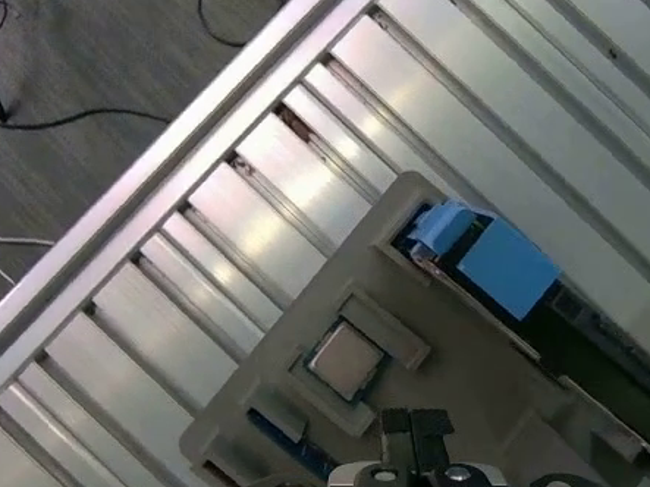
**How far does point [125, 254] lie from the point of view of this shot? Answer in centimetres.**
34.9 centimetres

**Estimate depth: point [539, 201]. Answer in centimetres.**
33.2 centimetres

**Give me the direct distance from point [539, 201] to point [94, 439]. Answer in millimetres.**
293 millimetres

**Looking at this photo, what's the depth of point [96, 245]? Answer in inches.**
13.9 inches

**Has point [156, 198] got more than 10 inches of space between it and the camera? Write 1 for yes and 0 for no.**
1

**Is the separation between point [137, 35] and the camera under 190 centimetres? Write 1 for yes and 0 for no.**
1

